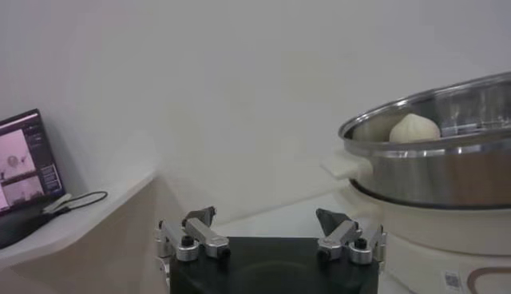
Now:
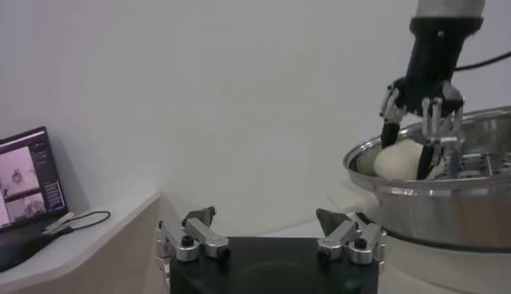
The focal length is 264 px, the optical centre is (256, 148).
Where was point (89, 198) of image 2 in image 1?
[86, 181]
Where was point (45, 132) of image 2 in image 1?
[38, 114]
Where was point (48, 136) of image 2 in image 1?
[42, 118]
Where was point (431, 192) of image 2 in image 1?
[425, 152]
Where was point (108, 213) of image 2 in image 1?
[105, 193]
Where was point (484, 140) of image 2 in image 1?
[479, 111]
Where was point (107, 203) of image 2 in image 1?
[104, 184]
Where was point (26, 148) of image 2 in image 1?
[20, 131]
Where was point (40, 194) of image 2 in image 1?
[36, 177]
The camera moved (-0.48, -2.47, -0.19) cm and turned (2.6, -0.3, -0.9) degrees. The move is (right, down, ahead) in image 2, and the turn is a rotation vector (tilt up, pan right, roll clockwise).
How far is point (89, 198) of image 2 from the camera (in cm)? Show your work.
In image 1: (86, 181)
Lens distortion: small
With the camera's turn undone = (86, 181) rotated by (-2.6, 0.3, 0.9) degrees = (86, 190)
Disparity in y = 190 - 198 = -8 px, too small to triangulate
Depth ≈ 75.2 cm
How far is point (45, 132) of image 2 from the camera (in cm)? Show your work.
In image 1: (38, 114)
Lens distortion: small
With the camera's turn undone = (38, 114) rotated by (-2.6, 0.3, 0.9) degrees = (42, 123)
Disparity in y = 123 - 132 = -9 px, too small to triangulate
Depth ≈ 70.1 cm
